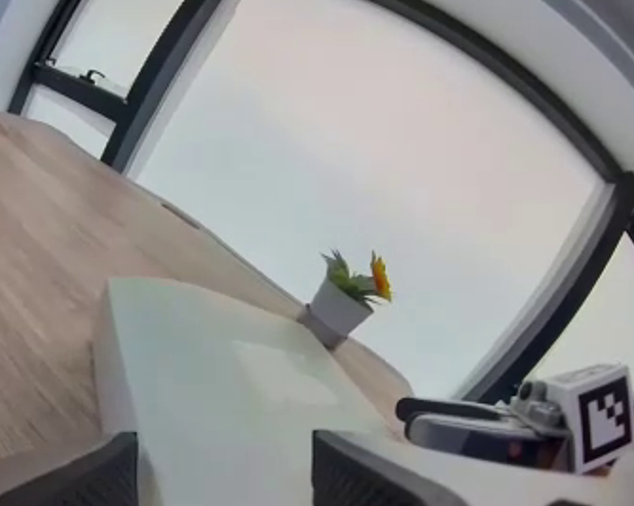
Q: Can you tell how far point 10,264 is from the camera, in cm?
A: 16.1 centimeters
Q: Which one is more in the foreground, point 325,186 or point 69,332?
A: point 69,332
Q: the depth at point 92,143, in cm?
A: 103.5 centimeters
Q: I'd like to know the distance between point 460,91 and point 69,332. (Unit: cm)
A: 123.8 centimeters
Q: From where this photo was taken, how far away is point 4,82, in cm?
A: 86.4 centimeters
